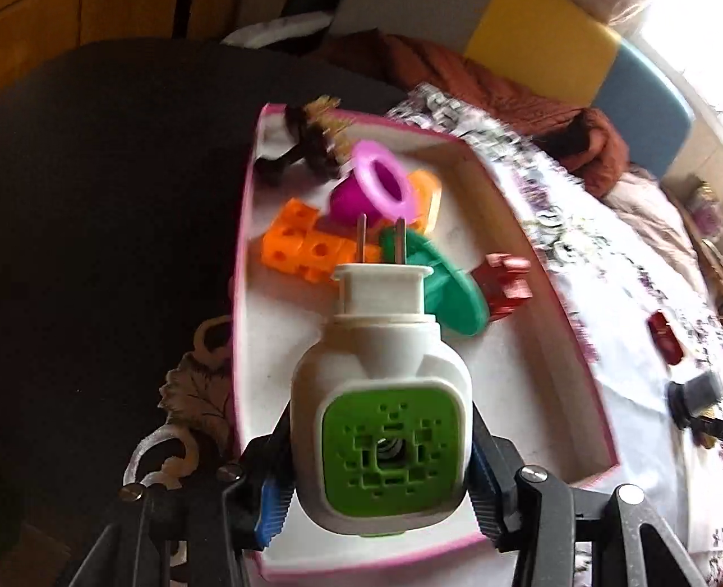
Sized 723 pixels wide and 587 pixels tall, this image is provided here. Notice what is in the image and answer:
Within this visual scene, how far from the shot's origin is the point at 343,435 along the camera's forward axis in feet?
0.255

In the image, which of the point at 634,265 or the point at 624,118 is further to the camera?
the point at 624,118

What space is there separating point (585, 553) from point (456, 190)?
299 mm

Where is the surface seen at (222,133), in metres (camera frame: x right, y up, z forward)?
(-0.121, 0.140, 0.259)

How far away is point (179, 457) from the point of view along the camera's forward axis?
0.120m

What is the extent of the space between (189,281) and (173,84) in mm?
295

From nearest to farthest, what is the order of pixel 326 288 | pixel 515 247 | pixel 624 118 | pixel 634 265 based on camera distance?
pixel 326 288 < pixel 515 247 < pixel 634 265 < pixel 624 118

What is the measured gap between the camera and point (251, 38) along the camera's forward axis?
512 mm

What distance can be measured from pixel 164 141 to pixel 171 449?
0.241m

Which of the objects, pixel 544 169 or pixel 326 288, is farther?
pixel 544 169

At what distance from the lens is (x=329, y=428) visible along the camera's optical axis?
0.255 feet

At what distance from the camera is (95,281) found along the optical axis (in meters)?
0.154

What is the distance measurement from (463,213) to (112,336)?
0.262 m

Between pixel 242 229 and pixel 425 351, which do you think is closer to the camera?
pixel 425 351

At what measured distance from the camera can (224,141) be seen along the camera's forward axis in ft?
0.828

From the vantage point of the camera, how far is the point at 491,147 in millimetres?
382

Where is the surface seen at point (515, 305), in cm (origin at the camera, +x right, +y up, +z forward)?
(8.9, -0.6, 18.6)

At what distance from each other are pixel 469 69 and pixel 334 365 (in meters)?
0.861

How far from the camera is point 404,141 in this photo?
292 mm

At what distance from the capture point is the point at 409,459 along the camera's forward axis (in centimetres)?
7.9

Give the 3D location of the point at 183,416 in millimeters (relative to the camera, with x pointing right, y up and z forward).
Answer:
(-80, -53, 131)

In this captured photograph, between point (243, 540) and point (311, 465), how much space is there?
0.088ft

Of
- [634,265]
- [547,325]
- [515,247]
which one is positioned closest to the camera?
[547,325]
